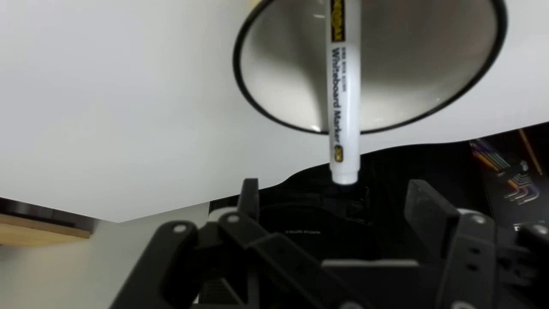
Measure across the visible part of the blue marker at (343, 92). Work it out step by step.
Real size ≈ 1.4 cm
Endpoints: (327, 92), (360, 92)
Size in the image = 360 - 327 = 33 px
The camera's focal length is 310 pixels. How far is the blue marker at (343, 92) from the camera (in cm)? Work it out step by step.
Depth = focal length × real size / size in the image = 310 × 1.4 / 33 = 13.2 cm
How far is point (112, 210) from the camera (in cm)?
65.6
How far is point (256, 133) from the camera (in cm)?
34.6
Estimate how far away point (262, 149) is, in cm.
38.3
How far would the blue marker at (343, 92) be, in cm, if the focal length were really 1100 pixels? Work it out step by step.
Depth = focal length × real size / size in the image = 1100 × 1.4 / 33 = 46.7 cm
